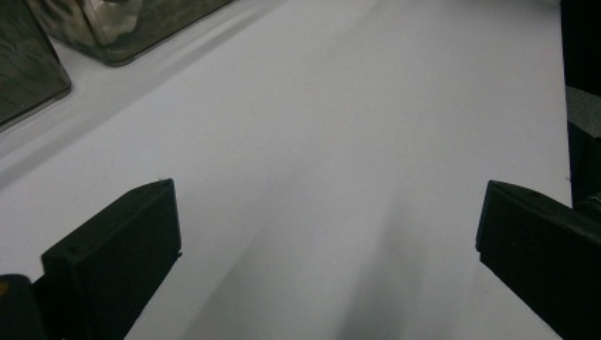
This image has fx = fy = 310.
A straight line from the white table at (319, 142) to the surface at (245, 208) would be 2.2 inches long.
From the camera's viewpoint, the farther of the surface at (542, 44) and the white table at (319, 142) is the surface at (542, 44).
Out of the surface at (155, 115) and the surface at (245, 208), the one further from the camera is the surface at (155, 115).
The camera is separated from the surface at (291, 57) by 8.5 inches.
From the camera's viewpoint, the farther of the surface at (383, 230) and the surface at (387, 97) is the surface at (387, 97).
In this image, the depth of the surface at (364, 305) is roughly 4.7 inches.
